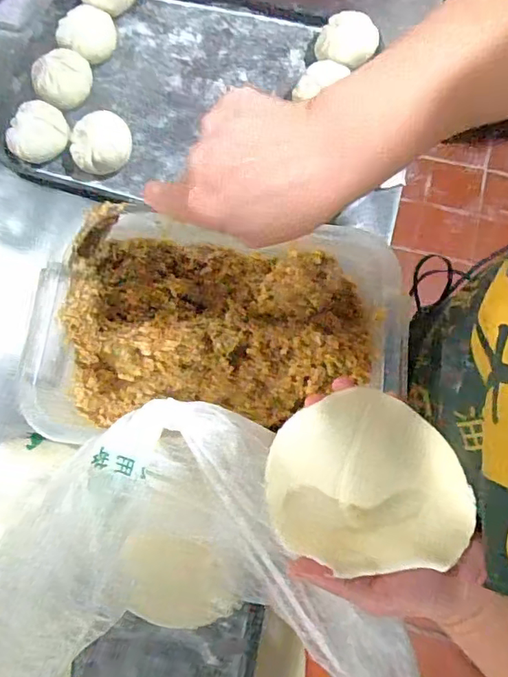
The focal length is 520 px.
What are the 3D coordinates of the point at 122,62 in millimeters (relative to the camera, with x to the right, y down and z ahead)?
(-160, -337, 641)

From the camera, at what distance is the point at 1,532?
1.295 feet

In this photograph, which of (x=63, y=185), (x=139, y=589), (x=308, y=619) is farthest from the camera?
(x=63, y=185)

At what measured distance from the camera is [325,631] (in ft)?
1.18

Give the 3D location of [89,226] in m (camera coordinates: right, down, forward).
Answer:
(-0.118, -0.080, 0.374)

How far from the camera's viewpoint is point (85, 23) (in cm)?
62.7

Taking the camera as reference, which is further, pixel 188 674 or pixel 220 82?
pixel 220 82

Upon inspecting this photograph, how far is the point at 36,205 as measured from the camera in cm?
61.4

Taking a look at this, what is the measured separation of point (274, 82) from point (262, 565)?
52.7cm

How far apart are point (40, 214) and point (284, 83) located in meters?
0.33

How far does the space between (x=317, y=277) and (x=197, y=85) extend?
0.34 metres

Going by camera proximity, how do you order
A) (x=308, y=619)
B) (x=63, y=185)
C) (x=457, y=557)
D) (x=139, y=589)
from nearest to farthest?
1. (x=457, y=557)
2. (x=308, y=619)
3. (x=139, y=589)
4. (x=63, y=185)

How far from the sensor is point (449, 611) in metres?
0.31

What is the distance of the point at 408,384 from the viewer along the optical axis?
412 mm

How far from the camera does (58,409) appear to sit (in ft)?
1.46

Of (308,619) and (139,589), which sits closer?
(308,619)

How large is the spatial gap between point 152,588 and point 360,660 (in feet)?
0.55

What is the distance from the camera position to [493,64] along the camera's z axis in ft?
0.87

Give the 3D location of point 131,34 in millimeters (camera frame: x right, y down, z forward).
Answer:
(-153, -380, 654)

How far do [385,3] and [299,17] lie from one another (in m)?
0.17

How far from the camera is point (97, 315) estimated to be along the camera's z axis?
0.44 meters

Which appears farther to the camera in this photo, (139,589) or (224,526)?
(139,589)

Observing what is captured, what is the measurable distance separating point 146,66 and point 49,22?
12.9 centimetres
